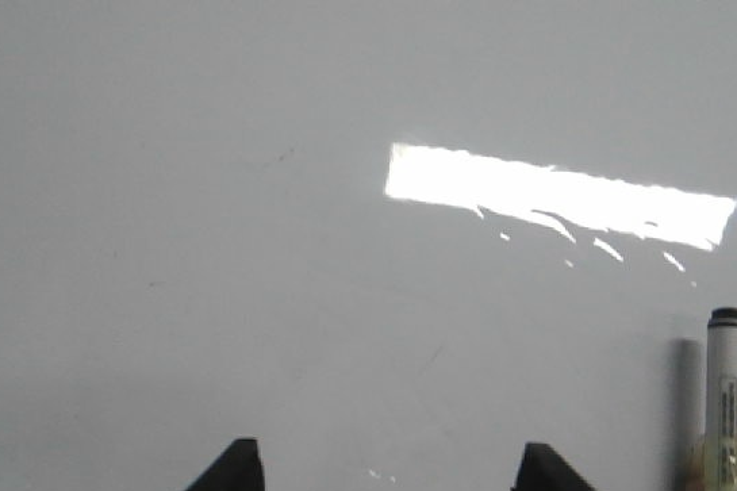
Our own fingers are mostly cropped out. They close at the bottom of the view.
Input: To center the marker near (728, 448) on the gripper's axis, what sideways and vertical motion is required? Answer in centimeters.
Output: right: 12.8 centimeters; down: 7.1 centimeters
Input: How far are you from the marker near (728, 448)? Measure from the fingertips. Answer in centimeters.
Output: 18.9 centimeters
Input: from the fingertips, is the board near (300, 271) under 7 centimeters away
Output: no
